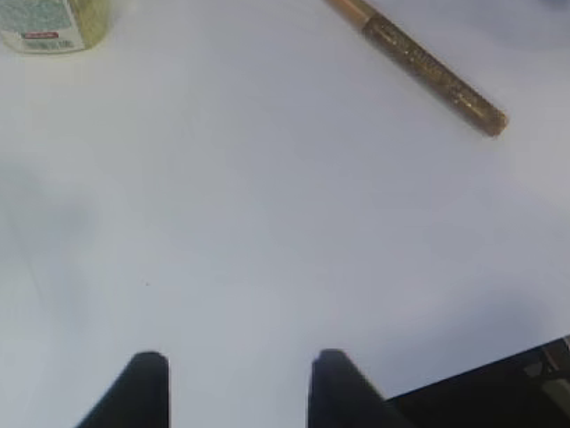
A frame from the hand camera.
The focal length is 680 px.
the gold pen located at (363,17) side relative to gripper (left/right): Right.
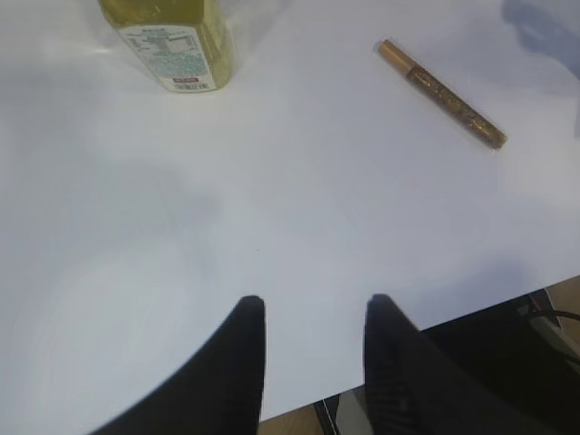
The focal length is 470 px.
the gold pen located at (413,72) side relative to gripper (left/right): Right.
